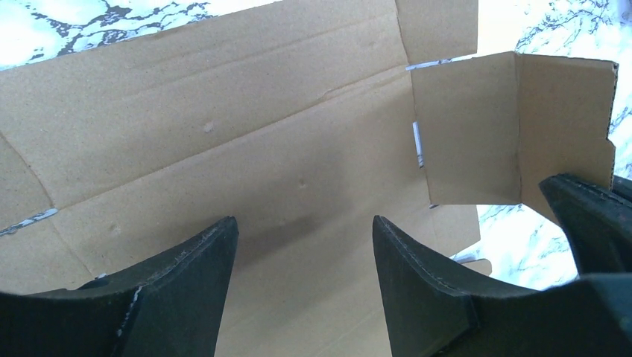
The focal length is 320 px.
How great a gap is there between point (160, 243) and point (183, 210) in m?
0.017

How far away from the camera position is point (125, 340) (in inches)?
2.45

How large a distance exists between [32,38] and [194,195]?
0.076m

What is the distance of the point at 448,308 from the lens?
0.064 meters

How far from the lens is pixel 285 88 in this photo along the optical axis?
152 millimetres

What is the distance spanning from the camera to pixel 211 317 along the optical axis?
0.112 meters

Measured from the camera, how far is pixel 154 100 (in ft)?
0.416

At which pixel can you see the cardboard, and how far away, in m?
(223, 133), 0.143 m

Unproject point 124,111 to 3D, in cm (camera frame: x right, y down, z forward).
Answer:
(-7.5, -2.7, 12.3)

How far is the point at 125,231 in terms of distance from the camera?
0.132 meters

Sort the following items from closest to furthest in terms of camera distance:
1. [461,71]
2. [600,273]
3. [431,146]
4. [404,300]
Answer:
1. [404,300]
2. [600,273]
3. [461,71]
4. [431,146]

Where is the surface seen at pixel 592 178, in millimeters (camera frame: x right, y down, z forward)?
(117, -2, 136)

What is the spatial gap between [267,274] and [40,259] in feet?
0.308

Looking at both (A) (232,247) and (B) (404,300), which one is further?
(A) (232,247)

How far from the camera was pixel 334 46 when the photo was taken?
0.159 m

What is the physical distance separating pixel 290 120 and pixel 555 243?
0.318 m

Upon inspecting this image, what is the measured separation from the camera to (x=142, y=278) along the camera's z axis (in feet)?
0.254

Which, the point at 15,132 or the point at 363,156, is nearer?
the point at 15,132
